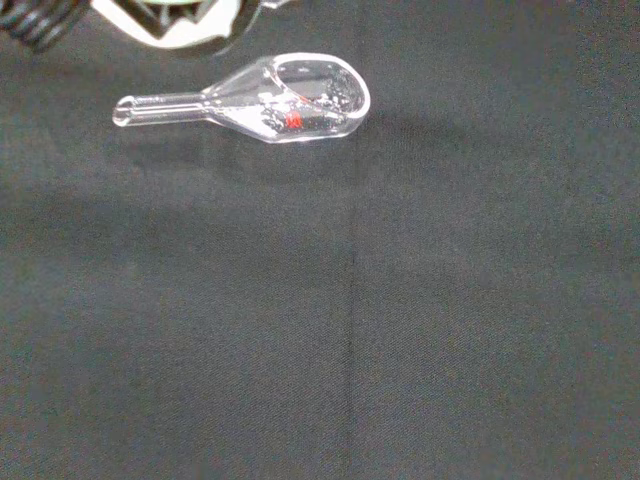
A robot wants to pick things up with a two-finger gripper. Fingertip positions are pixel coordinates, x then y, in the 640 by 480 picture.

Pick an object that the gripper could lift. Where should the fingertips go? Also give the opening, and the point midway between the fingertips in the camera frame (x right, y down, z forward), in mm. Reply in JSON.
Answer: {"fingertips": [[237, 67], [254, 157]], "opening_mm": 48, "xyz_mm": [-33, -57, 266]}

